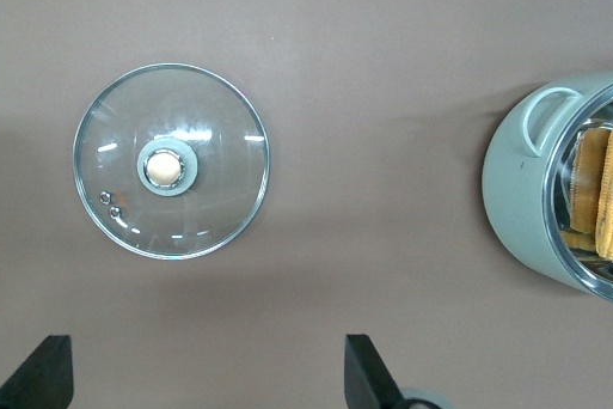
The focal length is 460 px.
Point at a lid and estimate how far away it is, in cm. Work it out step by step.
Position in the image: (172, 152)
Edges: (74, 161), (269, 161)
Size in the image = 269 − 74 = 195 px
Real size ≈ 23.8 cm
Depth = focal length × real size / size in the image = 460 × 23.8 / 195 = 56.1 cm
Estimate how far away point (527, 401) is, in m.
0.603
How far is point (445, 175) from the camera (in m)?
0.573
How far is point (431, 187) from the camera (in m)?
0.575
